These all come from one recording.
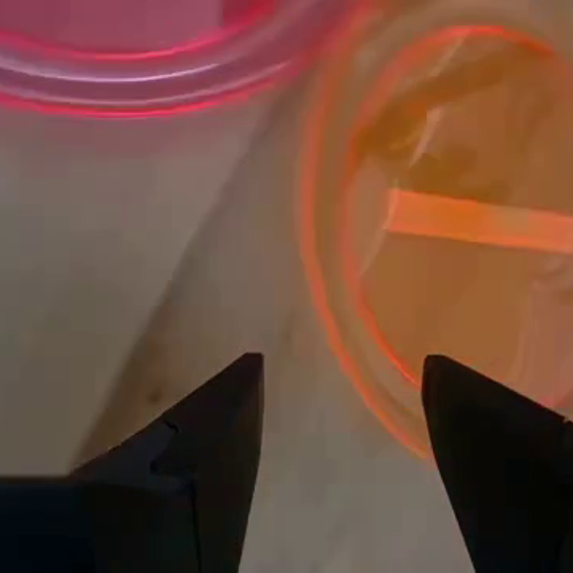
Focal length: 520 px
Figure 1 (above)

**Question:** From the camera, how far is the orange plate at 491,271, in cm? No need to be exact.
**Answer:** 16

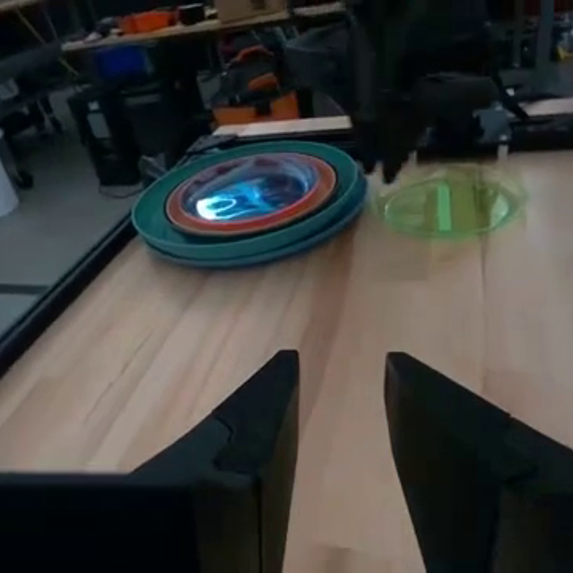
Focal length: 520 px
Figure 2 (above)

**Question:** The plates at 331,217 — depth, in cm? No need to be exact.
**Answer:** 51

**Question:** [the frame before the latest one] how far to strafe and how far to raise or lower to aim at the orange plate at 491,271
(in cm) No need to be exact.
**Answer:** right 5 and up 1

